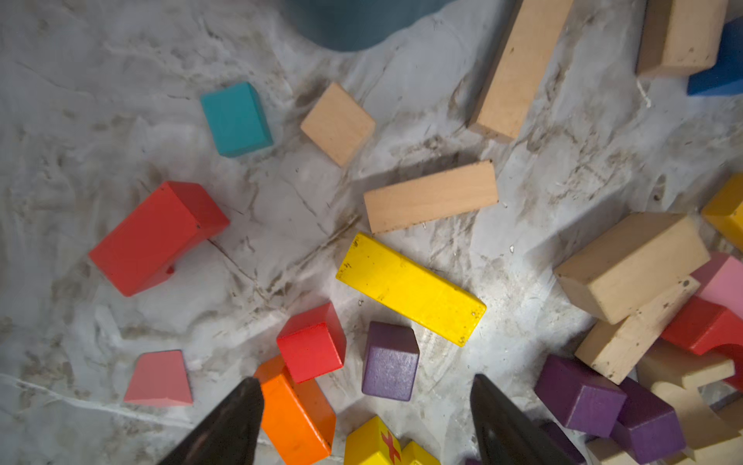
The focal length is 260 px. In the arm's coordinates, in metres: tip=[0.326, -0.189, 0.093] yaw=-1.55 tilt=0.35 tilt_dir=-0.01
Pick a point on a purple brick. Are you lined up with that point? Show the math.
Purple brick: pixel (390, 365)
Spot straight below the gripper: (366, 306)
Offset right in the picture ~ 0.014 m
Offset up in the picture ~ -0.023 m
Picture right, in the arm's axes = (cos(yaw), sin(yaw)) = (cos(-1.55), sin(-1.55)) = (0.021, -1.000)
Picture up, in the arm's axes = (-sin(yaw), cos(yaw)) = (1.000, 0.021)
Move = offset right * picture right + offset up * picture up = 0.014 * (0.021, -1.000) + (-0.023) * (1.000, 0.021) = (-0.023, -0.014) m
Target = tip + move = (0.326, -0.189) + (-0.023, -0.014) = (0.303, -0.203) m
Distance to move = sqrt((-0.023)**2 + (-0.014)**2) = 0.027 m
Lined up (within 0.02 m)? 0.027 >= 0.02, so no
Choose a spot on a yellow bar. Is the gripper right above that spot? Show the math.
Yellow bar: pixel (375, 270)
Spot straight below the gripper: (366, 306)
Offset right in the picture ~ 0.006 m
Offset up in the picture ~ 0.026 m
Picture right, in the arm's axes = (cos(yaw), sin(yaw)) = (cos(-1.55), sin(-1.55)) = (0.021, -1.000)
Picture up, in the arm's axes = (-sin(yaw), cos(yaw)) = (1.000, 0.021)
Move = offset right * picture right + offset up * picture up = 0.006 * (0.021, -1.000) + 0.026 * (1.000, 0.021) = (0.026, -0.005) m
Target = tip + move = (0.326, -0.189) + (0.026, -0.005) = (0.352, -0.194) m
Distance to move = sqrt(0.026**2 + (-0.005)**2) = 0.026 m
Lined up (within 0.02 m)? 0.026 >= 0.02, so no
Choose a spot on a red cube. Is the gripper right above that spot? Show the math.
Red cube: pixel (310, 340)
Spot straight below the gripper: (366, 306)
Offset right in the picture ~ -0.031 m
Offset up in the picture ~ -0.009 m
Picture right, in the arm's axes = (cos(yaw), sin(yaw)) = (cos(-1.55), sin(-1.55)) = (0.021, -1.000)
Picture up, in the arm's axes = (-sin(yaw), cos(yaw)) = (1.000, 0.021)
Move = offset right * picture right + offset up * picture up = -0.031 * (0.021, -1.000) + (-0.009) * (1.000, 0.021) = (-0.010, 0.031) m
Target = tip + move = (0.326, -0.189) + (-0.010, 0.031) = (0.316, -0.158) m
Distance to move = sqrt((-0.010)**2 + 0.031**2) = 0.033 m
Lined up (within 0.02 m)? 0.033 >= 0.02, so no
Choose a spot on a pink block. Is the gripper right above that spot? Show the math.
Pink block: pixel (158, 384)
Spot straight below the gripper: (366, 306)
Offset right in the picture ~ -0.137 m
Offset up in the picture ~ -0.049 m
Picture right, in the arm's axes = (cos(yaw), sin(yaw)) = (cos(-1.55), sin(-1.55)) = (0.021, -1.000)
Picture up, in the arm's axes = (-sin(yaw), cos(yaw)) = (1.000, 0.021)
Move = offset right * picture right + offset up * picture up = -0.137 * (0.021, -1.000) + (-0.049) * (1.000, 0.021) = (-0.052, 0.136) m
Target = tip + move = (0.326, -0.189) + (-0.052, 0.136) = (0.274, -0.053) m
Distance to move = sqrt((-0.052)**2 + 0.136**2) = 0.146 m
Lined up (within 0.02 m)? 0.146 >= 0.02, so no
